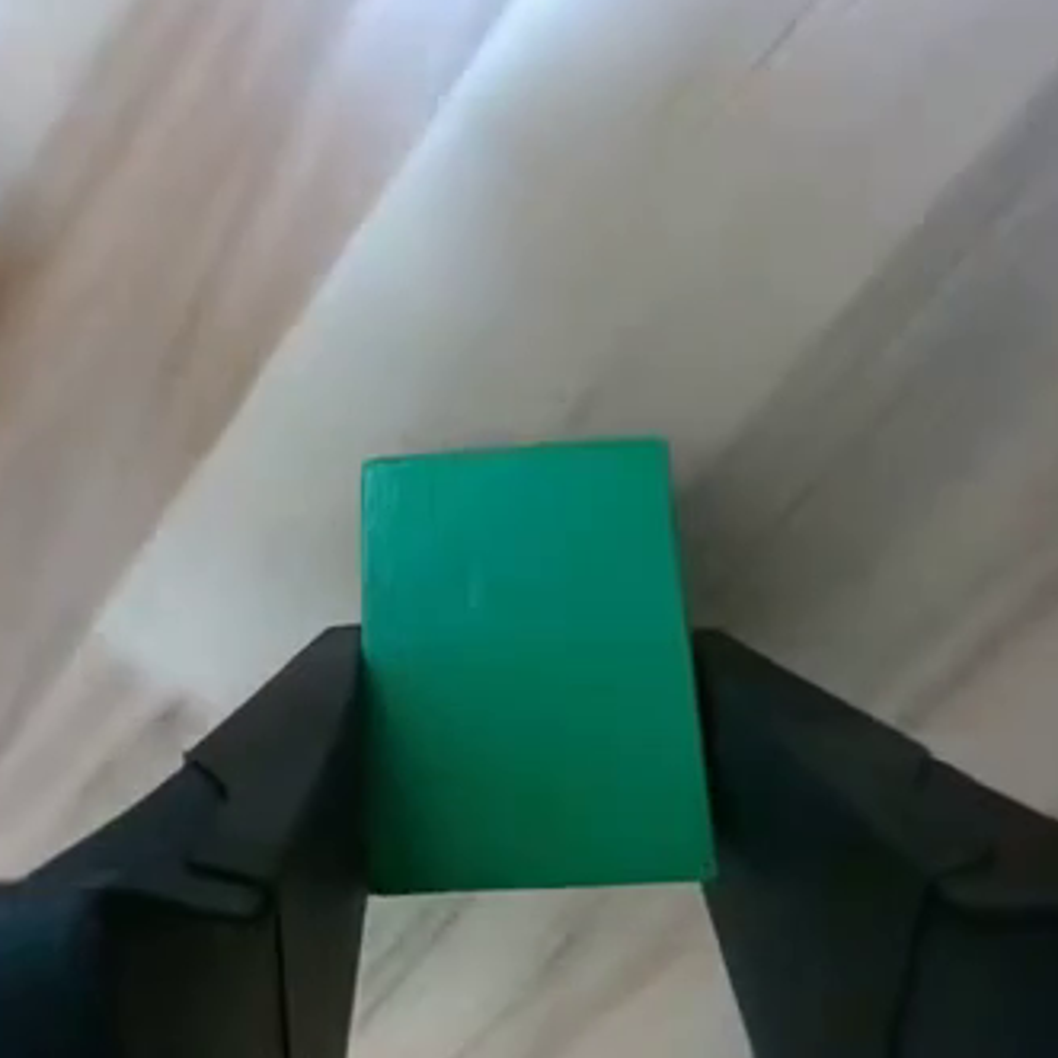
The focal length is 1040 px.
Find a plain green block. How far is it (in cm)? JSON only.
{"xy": [535, 736], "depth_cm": 9.0}
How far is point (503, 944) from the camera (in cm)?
13.6
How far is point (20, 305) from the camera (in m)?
0.12
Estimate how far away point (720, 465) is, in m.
0.11
